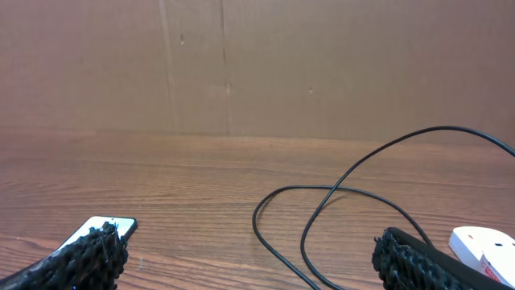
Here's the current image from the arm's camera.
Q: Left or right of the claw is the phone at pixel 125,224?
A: Confirmed: left.
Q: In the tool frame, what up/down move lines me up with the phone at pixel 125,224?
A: Move the gripper 181 mm down.
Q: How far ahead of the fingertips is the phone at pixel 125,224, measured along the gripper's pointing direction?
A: About 209 mm.
